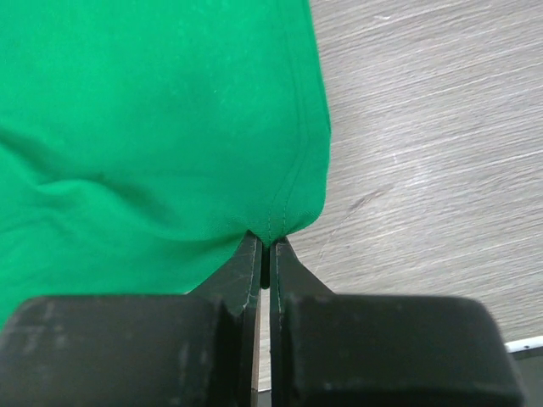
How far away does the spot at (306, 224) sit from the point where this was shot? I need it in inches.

11.2 in

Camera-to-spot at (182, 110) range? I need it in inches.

11.2 in

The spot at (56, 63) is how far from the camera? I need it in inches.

11.3 in

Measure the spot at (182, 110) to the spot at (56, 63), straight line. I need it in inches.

4.7 in

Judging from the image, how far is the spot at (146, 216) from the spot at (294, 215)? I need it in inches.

5.1 in

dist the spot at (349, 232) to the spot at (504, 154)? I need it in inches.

5.6 in

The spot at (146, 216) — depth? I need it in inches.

11.4 in

